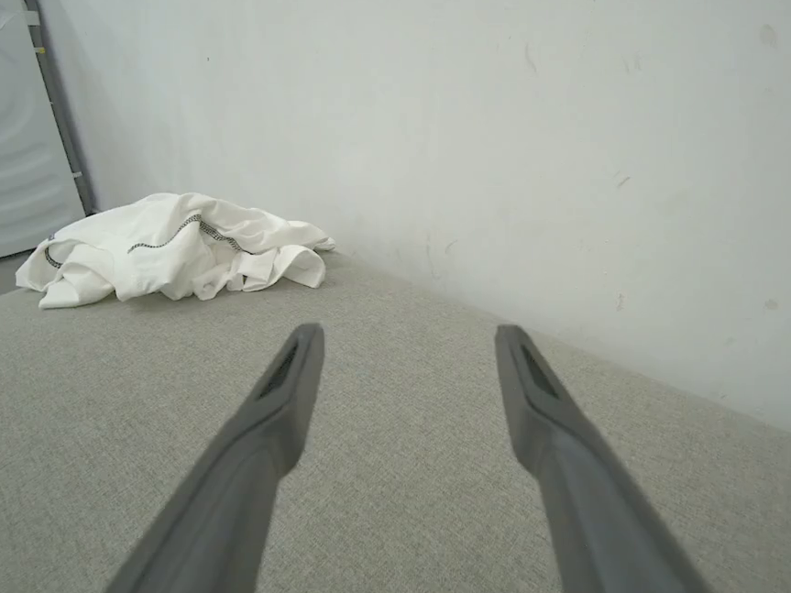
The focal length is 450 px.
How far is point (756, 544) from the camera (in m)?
0.224
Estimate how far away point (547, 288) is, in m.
0.529
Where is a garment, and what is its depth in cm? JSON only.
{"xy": [171, 247], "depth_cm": 40.4}
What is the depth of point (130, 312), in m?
0.402
